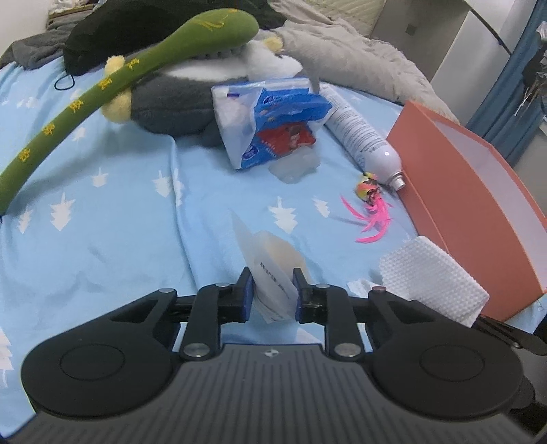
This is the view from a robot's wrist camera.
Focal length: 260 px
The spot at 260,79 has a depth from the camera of 30 cm.
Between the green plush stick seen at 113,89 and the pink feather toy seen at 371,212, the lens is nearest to the green plush stick.
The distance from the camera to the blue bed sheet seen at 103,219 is 20 cm.
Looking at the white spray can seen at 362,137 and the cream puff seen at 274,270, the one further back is the white spray can.
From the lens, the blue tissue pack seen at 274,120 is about 28 cm away.
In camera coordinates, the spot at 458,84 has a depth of 146 cm.
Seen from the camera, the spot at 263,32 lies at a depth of 46 cm.
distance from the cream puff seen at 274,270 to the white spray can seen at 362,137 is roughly 29 cm
